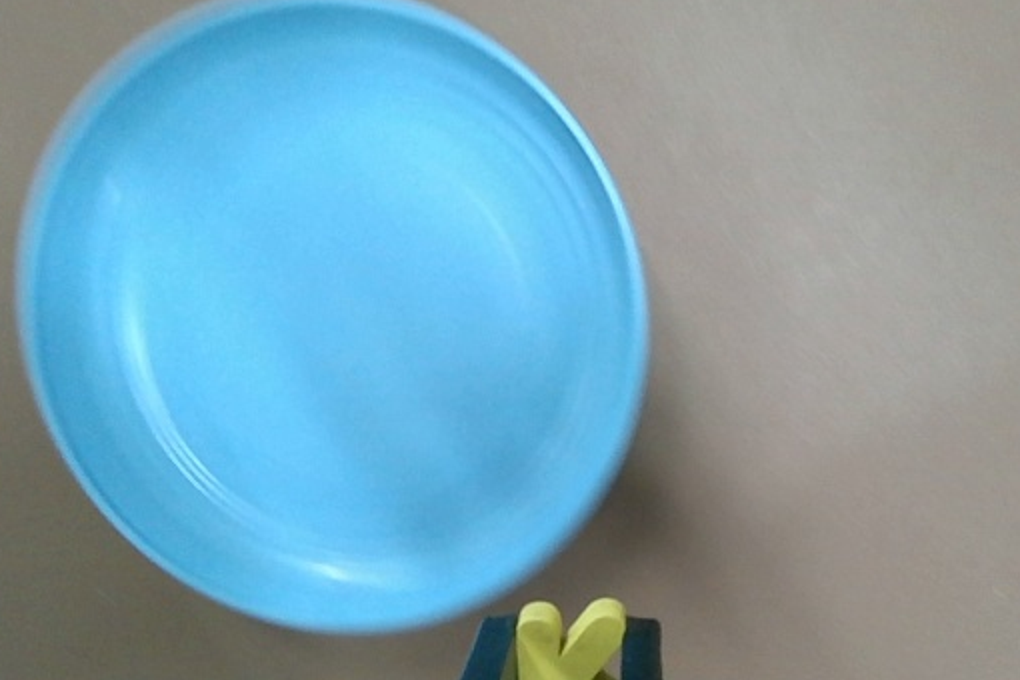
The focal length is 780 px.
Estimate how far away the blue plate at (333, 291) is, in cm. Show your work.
Physical span ≈ 19.5 cm
Edge pixels: (61, 445), (606, 172)
Span in the image = √((606 − 61)² + (445 − 172)²) = 610 px
Distance = focal length × physical span / span in the image = 780 × 19.5 / 610 = 24.9 cm
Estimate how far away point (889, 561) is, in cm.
26.2
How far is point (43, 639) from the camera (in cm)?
28.8
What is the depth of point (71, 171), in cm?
24.2
